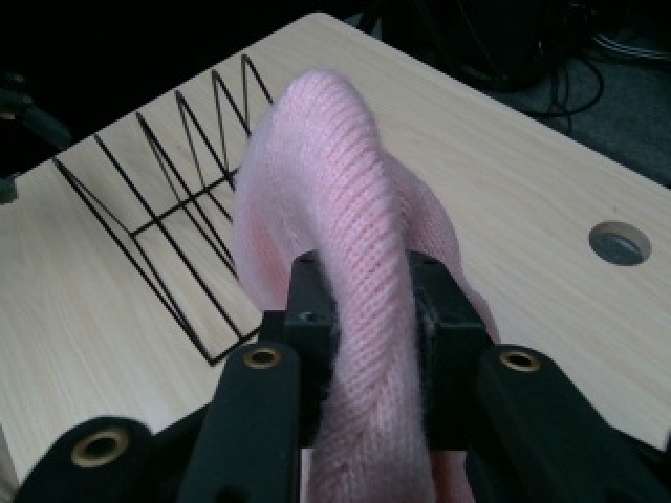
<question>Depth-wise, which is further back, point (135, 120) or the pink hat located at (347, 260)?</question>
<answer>point (135, 120)</answer>
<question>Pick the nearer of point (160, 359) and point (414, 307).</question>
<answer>point (414, 307)</answer>
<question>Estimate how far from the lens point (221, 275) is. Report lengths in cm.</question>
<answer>44.2 centimeters</answer>
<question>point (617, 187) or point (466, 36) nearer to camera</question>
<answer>point (617, 187)</answer>
